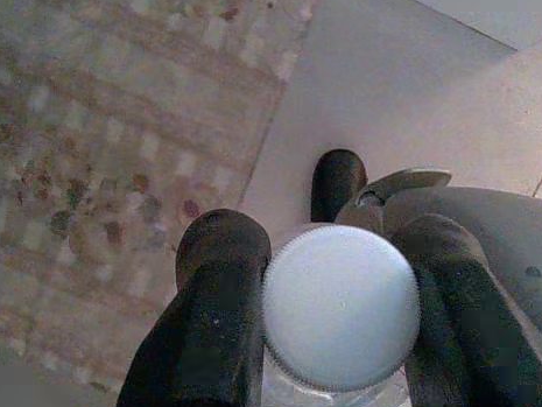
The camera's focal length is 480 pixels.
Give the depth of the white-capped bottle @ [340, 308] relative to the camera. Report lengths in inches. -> 3.0 in
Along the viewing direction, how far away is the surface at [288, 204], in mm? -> 628 mm
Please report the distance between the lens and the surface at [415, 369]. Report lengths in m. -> 0.081 m
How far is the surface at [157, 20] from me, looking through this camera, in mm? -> 605 mm
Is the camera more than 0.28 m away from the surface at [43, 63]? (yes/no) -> Yes
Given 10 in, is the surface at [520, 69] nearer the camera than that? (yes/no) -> No
